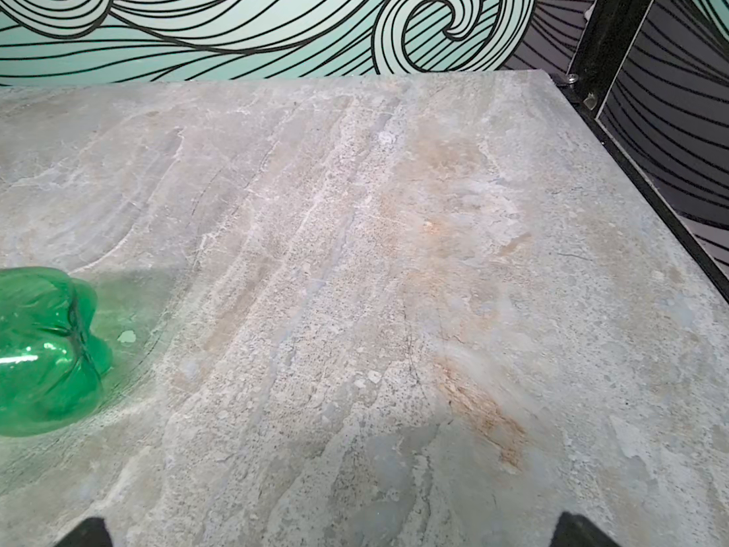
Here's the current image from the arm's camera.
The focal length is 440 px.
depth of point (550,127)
approx. 359mm
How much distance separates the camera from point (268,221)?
approx. 272mm
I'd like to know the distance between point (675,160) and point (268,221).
approx. 322mm
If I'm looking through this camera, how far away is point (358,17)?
approx. 402mm
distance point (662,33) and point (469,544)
approx. 396mm
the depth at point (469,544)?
approx. 166mm
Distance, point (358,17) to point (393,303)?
approx. 280mm
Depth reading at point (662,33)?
approx. 379mm
